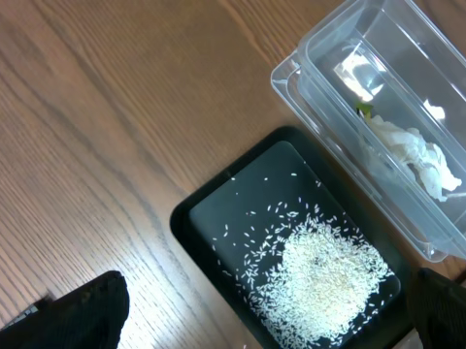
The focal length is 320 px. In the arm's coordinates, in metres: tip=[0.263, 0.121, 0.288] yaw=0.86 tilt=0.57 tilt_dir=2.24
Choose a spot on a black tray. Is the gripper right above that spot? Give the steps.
Black tray: pixel (257, 183)
Spot straight below the gripper: (235, 227)
Offset right in the image ≈ 0.028 m
Offset up in the image ≈ 0.055 m
Image right, in the arm's axes = (cos(yaw), sin(yaw)) = (cos(0.86), sin(0.86)) = (0.652, 0.758)
Image up, in the arm's axes = (-sin(yaw), cos(yaw)) = (-0.758, 0.652)
Move = offset right · image right + offset up · image up = 0.028 · (0.652, 0.758) + 0.055 · (-0.758, 0.652) = (-0.023, 0.057) m
Target = tip + move = (0.263, 0.121) + (-0.023, 0.057) = (0.240, 0.178) m
Length of the move = √((-0.023)² + 0.057²) = 0.061 m
Lined up (within 0.02 m)? 0.061 ≥ 0.02, so no
